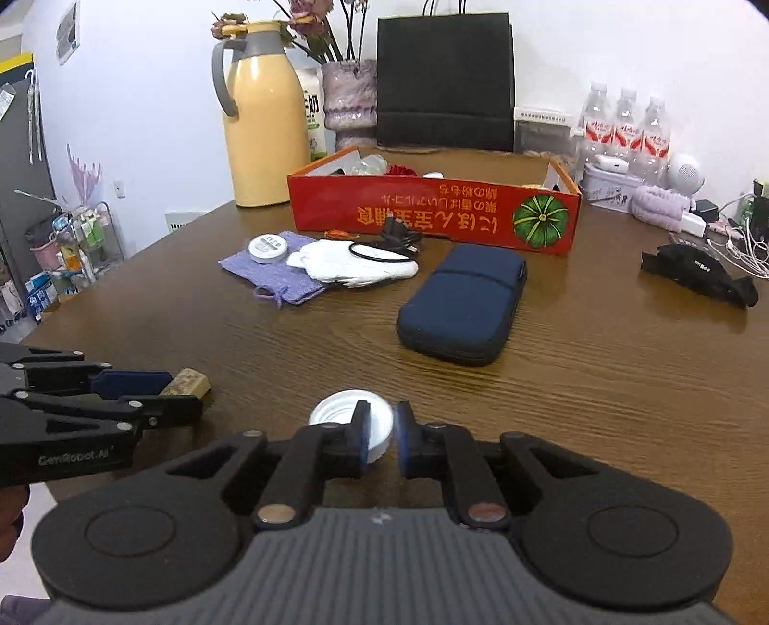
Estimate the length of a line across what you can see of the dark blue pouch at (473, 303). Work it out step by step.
Real span ≈ 6.7 cm
Edges: (421, 287), (513, 316)
Span in the image = √((513 − 421)² + (316 − 287)²) = 96 px
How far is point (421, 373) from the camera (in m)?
0.213
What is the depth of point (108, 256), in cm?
136.6
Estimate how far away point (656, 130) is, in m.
0.435
